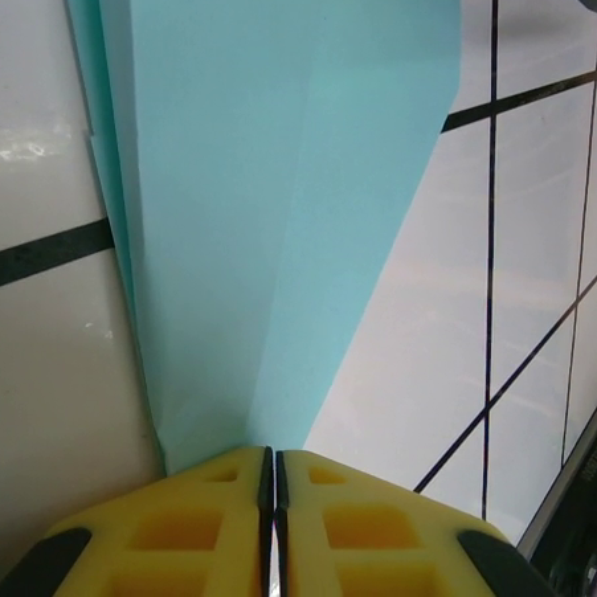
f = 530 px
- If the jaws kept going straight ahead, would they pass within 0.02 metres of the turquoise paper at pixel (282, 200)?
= No.
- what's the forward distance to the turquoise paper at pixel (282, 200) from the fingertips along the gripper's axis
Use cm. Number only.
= 1.9
